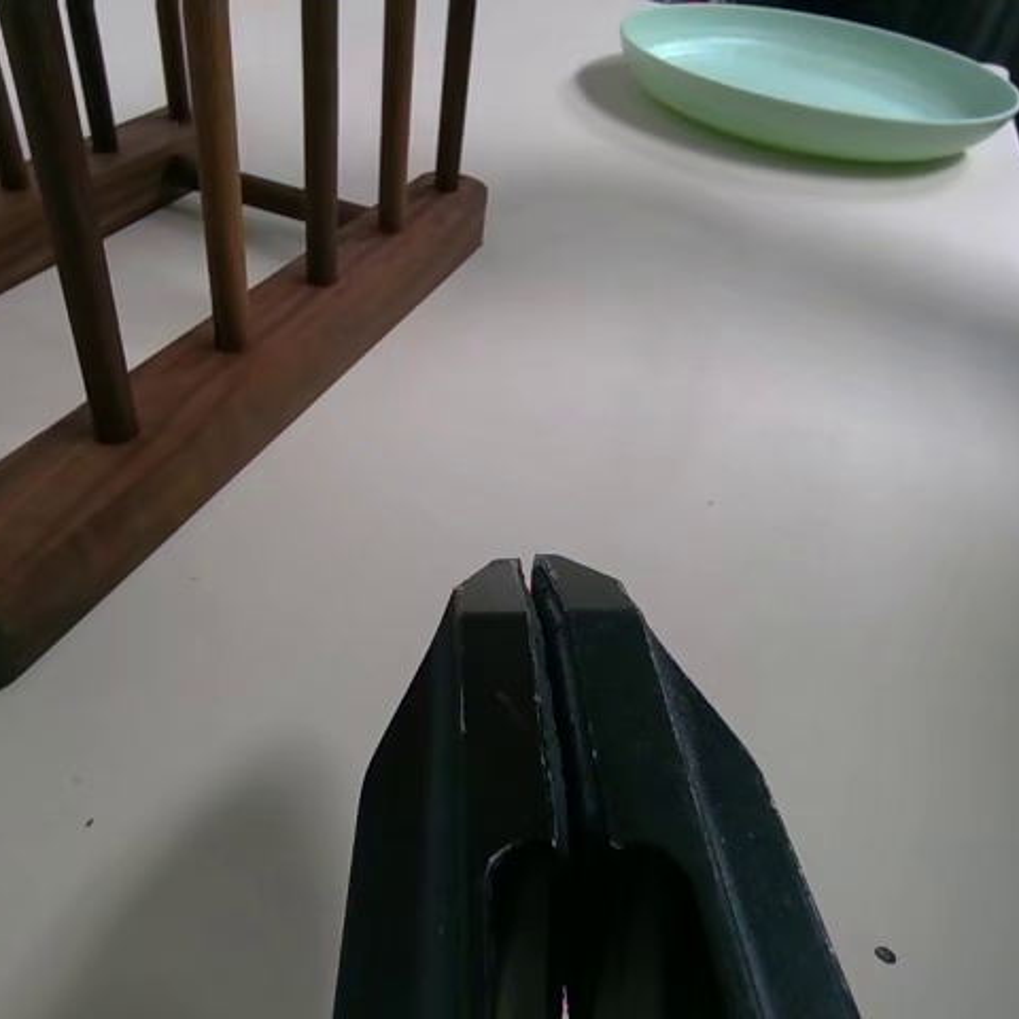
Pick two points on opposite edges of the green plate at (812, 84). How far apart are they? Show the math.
True size ≈ 18.0 cm
Endpoints: (622, 53), (1016, 119)
Size in the image = √((1016 − 622)² + (119 − 53)²) = 399 px
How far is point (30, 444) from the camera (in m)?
0.153
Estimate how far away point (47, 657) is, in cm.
14.2
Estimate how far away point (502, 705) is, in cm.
6.9
